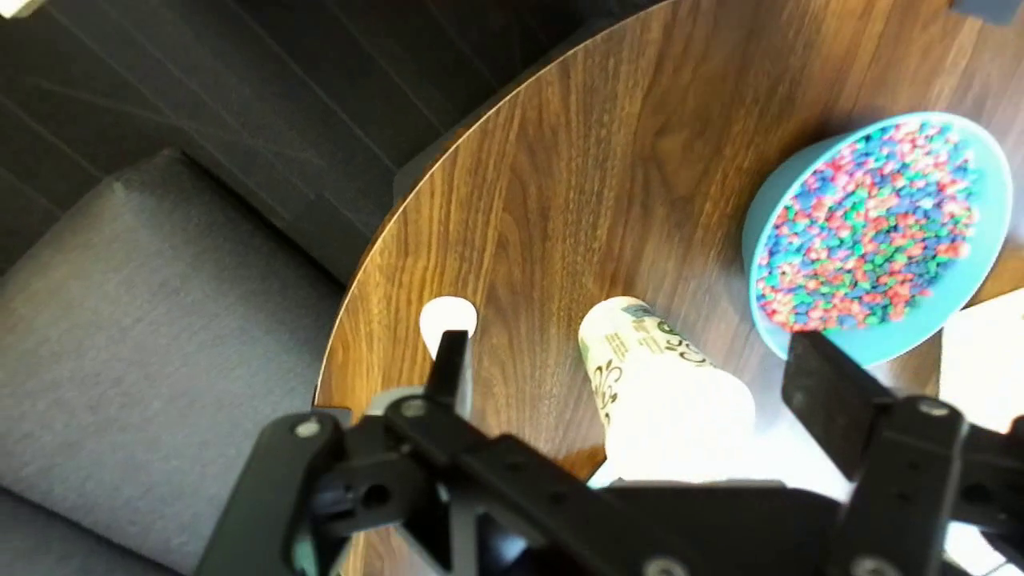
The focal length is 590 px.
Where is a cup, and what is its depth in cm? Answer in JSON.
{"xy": [632, 360], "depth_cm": 34.5}
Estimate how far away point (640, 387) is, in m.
0.322
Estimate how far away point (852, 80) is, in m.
0.378
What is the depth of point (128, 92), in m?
1.219
